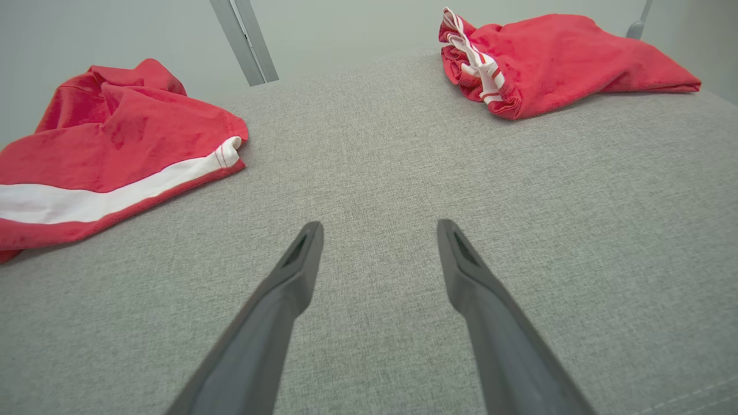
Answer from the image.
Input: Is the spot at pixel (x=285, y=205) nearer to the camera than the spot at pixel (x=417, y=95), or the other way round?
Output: The spot at pixel (x=285, y=205) is closer.
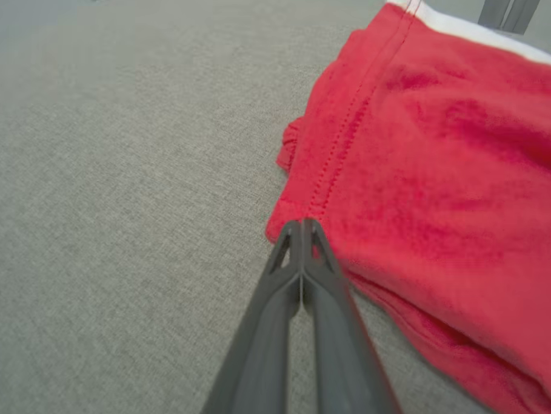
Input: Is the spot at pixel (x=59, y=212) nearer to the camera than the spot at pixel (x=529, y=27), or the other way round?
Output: The spot at pixel (x=59, y=212) is closer.
